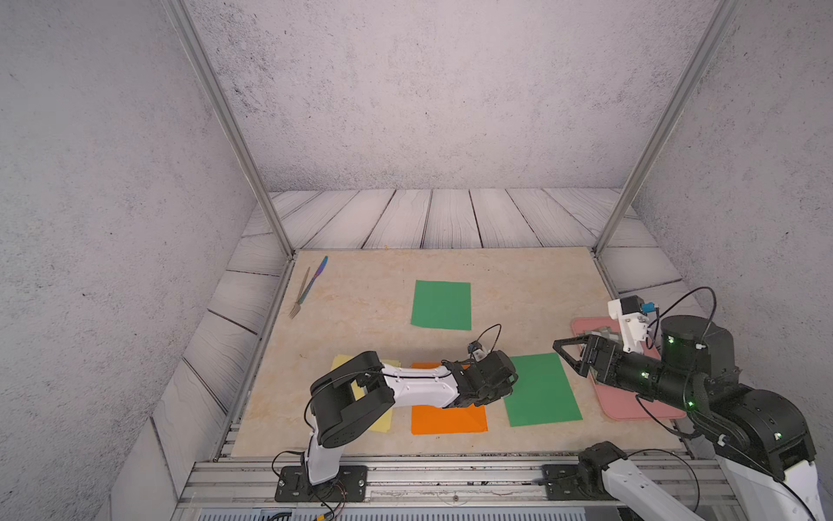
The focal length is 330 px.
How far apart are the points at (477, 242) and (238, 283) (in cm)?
81.2
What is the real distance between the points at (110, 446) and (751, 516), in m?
0.941
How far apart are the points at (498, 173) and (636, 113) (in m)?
0.392
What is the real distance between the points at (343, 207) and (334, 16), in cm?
53.5
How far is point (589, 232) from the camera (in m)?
1.217
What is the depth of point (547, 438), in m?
0.815
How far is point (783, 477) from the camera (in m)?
0.341
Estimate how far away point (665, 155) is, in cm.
93.1
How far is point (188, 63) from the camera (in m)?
0.763
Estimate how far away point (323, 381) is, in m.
0.508
